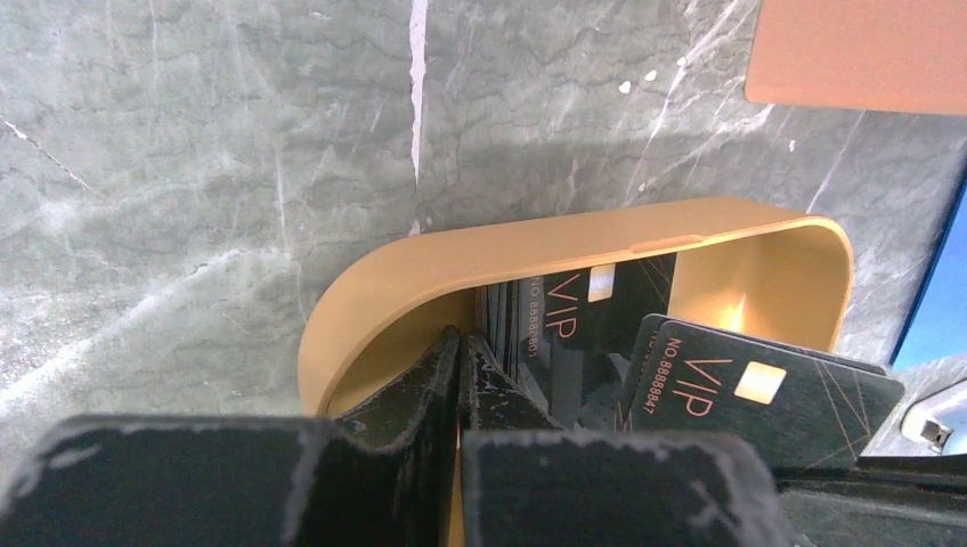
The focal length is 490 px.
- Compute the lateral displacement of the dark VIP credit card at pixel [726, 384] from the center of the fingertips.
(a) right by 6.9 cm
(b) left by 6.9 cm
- (a)
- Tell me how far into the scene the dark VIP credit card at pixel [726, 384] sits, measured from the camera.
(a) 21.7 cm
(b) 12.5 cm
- (b)
